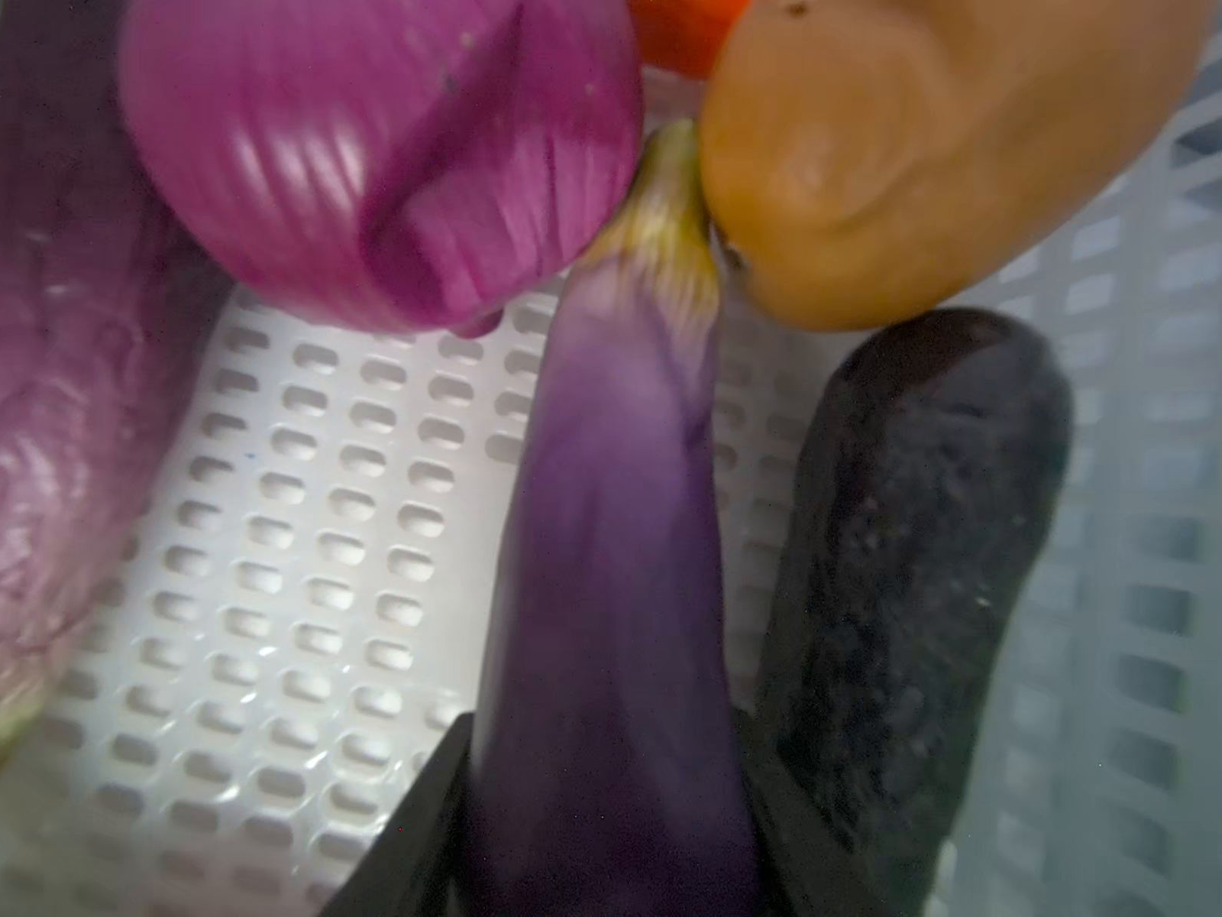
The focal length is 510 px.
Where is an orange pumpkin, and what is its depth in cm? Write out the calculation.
Pixel: (914, 131)
Edges: (702, 165), (1125, 165)
Apparent span = 1125 - 702 = 423 px
True span ≈ 5.8 cm
Depth = focal length × true span / apparent span = 510 × 5.8 / 423 = 7.0 cm
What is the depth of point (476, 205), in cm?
6.8
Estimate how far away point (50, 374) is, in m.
0.081
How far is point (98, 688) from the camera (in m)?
0.104
